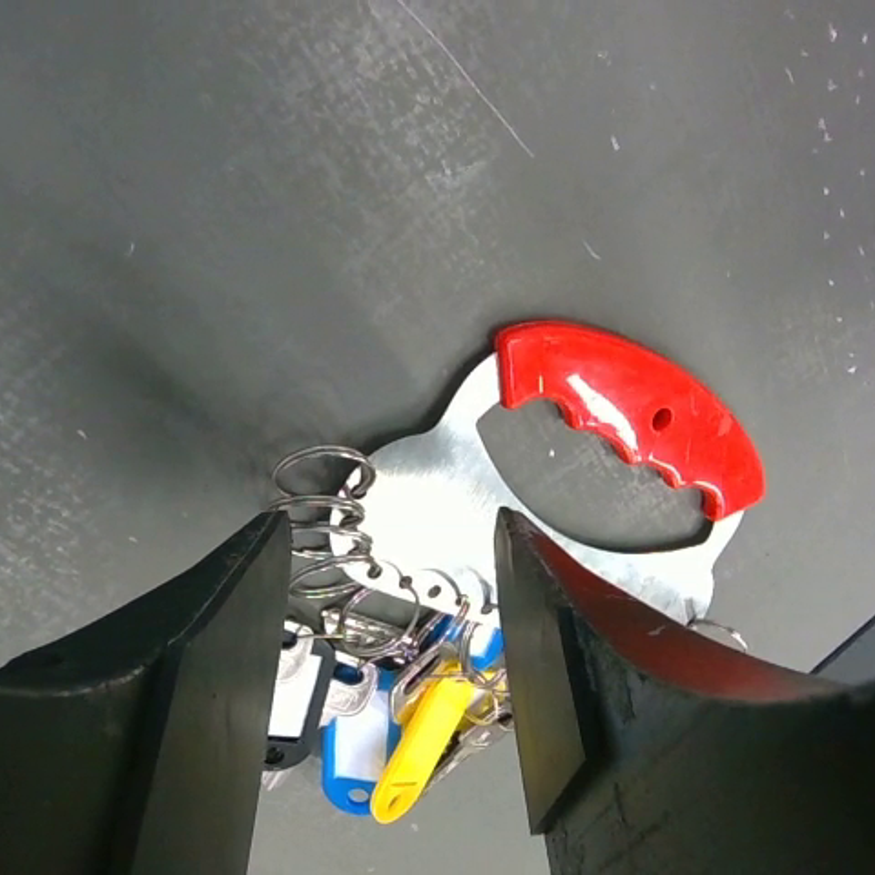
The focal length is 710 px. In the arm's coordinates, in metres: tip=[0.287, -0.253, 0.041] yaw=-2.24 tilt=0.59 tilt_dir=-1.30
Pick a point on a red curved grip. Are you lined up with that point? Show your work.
Red curved grip: pixel (617, 391)
Spot straight below the gripper: (352, 481)
Offset right in the picture ≈ 0.072 m
Offset up in the picture ≈ 0.015 m
Picture right, in the arm's axes = (cos(yaw), sin(yaw)) = (cos(-2.24), sin(-2.24)) = (-0.620, -0.784)
Picture up, in the arm's axes = (-sin(yaw), cos(yaw)) = (0.784, -0.620)
Move = offset right * picture right + offset up * picture up = 0.072 * (-0.620, -0.784) + 0.015 * (0.784, -0.620) = (-0.033, -0.066) m
New position = tip + move = (0.287, -0.253) + (-0.033, -0.066) = (0.254, -0.319) m
Length of the move = sqrt((-0.033)^2 + (-0.066)^2) = 0.074 m
Lined up (within 0.02 m)? 0.074 >= 0.02, so no
